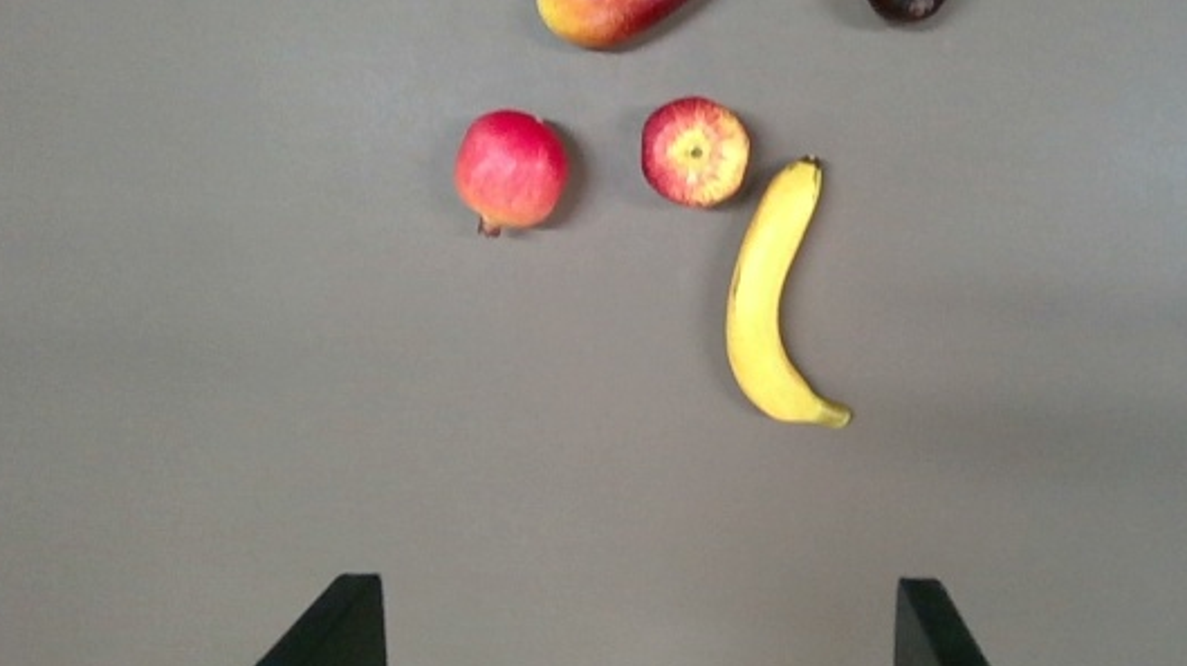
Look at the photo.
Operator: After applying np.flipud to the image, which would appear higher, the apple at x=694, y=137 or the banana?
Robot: the banana
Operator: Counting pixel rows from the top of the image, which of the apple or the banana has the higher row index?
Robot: the banana
